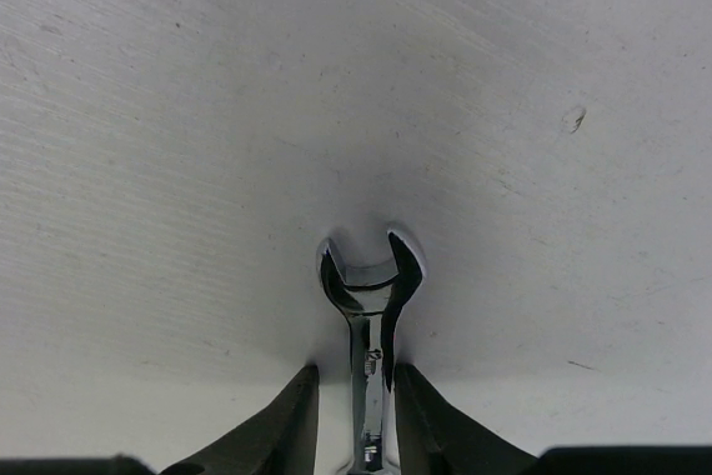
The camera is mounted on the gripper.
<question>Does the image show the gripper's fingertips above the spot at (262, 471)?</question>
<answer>Yes.</answer>
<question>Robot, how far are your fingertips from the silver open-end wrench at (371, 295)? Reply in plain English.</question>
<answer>Around 3.9 cm, I'd say.</answer>
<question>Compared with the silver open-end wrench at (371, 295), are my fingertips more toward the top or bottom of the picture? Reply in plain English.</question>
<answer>The fingertips are nearer the bottom of the picture than the silver open-end wrench at (371, 295).</answer>
